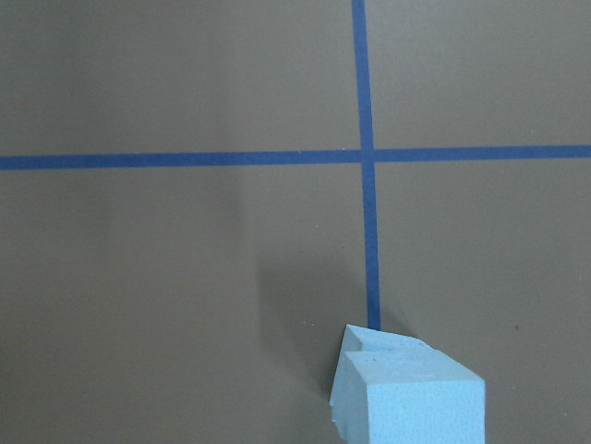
**Question:** How far back from the lens is the point at 65,321 in inches?
**Answer:** The depth is 12.2 inches.

**Question:** Can you estimate how far the point at 546,390 is from the point at 65,321 in inches?
**Answer:** My estimate is 14.5 inches.

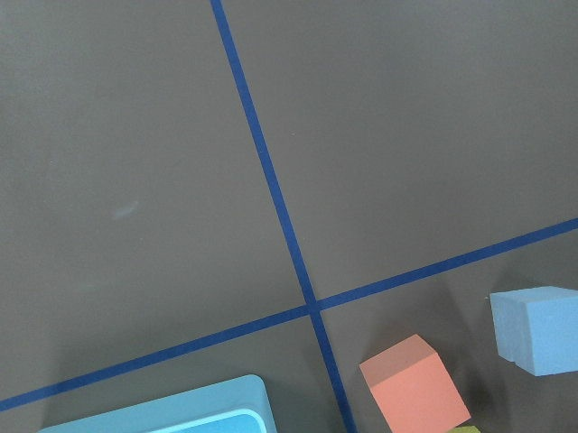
**Question:** How far back from the lens is the point at 509,396 in inches?
**Answer:** The depth is 15.5 inches.

**Question:** Can you estimate how far the point at 94,313 is from the point at 500,182 in inches?
**Answer:** My estimate is 15.8 inches.

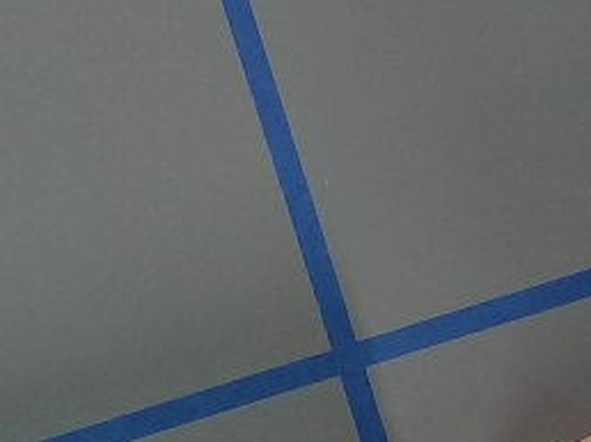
**Question:** How far back from the lens is the point at 207,207 in inches?
**Answer:** The depth is 15.5 inches.

**Question:** Can you estimate how far the point at 177,257 is from the point at 479,351 in inches?
**Answer:** My estimate is 4.6 inches.

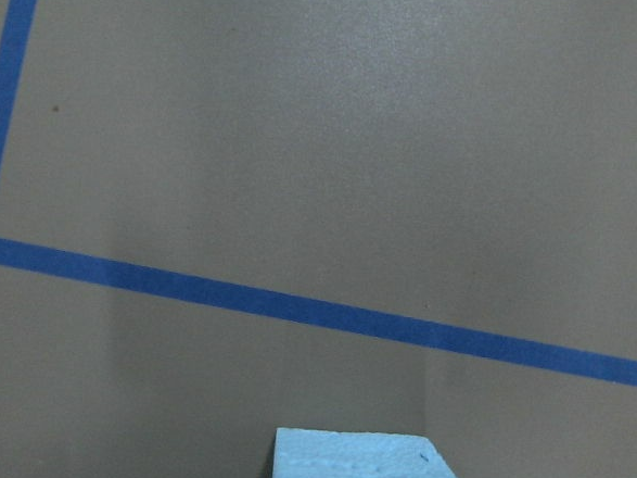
**Question:** How far back from the lens is the point at 289,189 in inches?
**Answer:** The depth is 7.7 inches.

**Question:** Can you estimate how far the point at 314,128 is from the point at 424,380 in inches?
**Answer:** My estimate is 4.2 inches.

